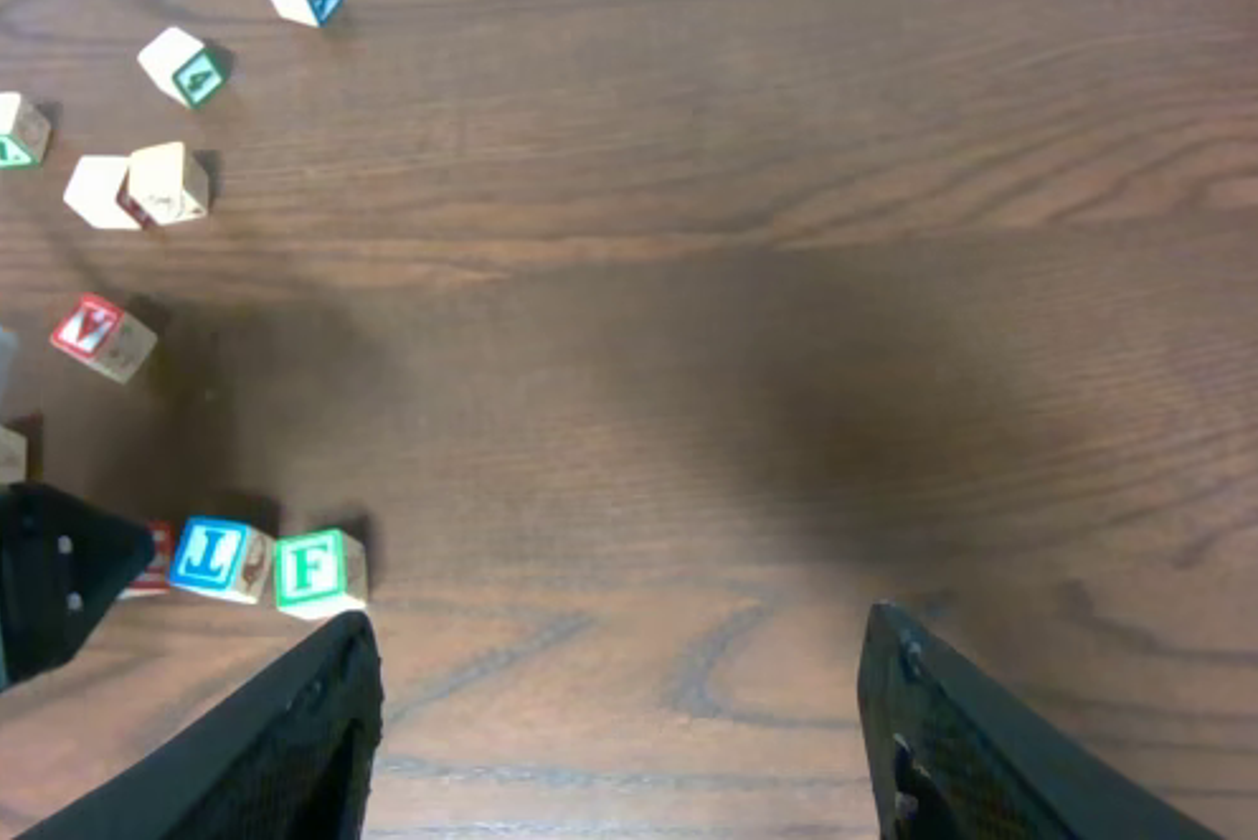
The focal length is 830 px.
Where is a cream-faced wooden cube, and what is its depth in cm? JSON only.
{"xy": [6, 130], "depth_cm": 47.0}
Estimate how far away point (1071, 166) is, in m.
0.436
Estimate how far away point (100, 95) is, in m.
0.515
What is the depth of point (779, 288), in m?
0.421
